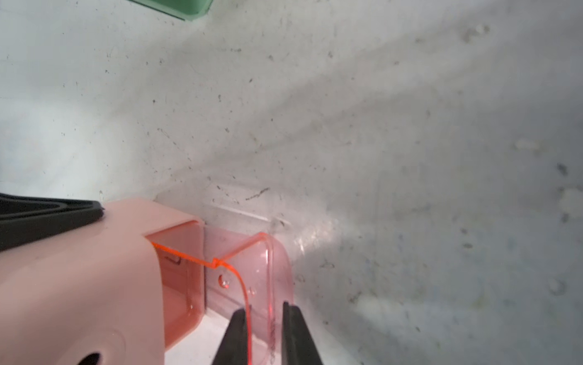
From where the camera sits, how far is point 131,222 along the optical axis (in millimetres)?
119

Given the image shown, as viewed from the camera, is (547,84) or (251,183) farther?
(251,183)

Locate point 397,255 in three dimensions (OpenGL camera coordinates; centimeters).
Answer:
(3.2, -2.0, -9.0)

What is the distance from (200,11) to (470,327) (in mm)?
137

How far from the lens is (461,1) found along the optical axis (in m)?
0.070

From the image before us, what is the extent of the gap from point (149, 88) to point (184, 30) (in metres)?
0.038

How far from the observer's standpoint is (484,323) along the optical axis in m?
0.082

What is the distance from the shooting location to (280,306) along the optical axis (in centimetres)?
11.7

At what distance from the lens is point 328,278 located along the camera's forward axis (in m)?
0.103

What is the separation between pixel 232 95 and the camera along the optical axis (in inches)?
4.37

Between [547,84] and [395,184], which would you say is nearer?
[547,84]

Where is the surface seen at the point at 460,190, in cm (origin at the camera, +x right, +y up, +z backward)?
(4.4, -0.2, -7.8)

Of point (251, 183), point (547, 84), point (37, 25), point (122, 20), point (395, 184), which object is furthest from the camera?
point (37, 25)

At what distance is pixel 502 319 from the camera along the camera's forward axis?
0.260 ft

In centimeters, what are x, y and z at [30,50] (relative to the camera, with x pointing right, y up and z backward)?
(-23.4, 11.0, -22.2)

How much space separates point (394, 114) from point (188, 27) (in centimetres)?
9.5

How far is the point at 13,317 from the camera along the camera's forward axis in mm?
73

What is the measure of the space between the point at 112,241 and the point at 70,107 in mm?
152

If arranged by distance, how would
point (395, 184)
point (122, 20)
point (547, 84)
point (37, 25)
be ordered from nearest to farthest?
point (547, 84) < point (395, 184) < point (122, 20) < point (37, 25)

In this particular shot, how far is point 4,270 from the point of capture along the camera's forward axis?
82 millimetres

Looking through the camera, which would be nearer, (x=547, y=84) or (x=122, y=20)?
(x=547, y=84)

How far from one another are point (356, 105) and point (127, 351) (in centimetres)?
11.5

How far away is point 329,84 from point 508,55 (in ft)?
0.145
